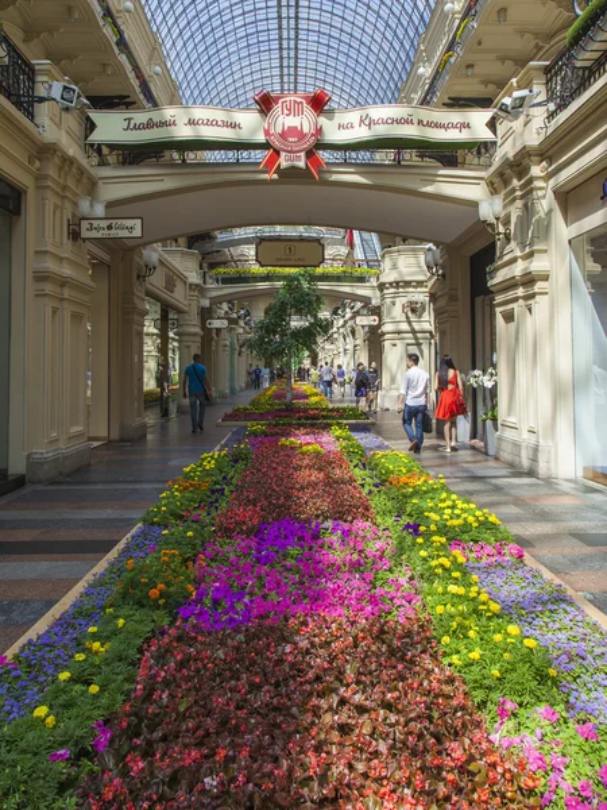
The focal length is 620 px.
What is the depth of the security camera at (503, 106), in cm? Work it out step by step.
Edges: (506, 96), (506, 119)
Real span ≈ 32.9 cm
Apparent span = 119 − 96 = 23 px
Depth = focal length × real span ÷ apparent span = 620 × 32.9 ÷ 23 = 886.9 cm
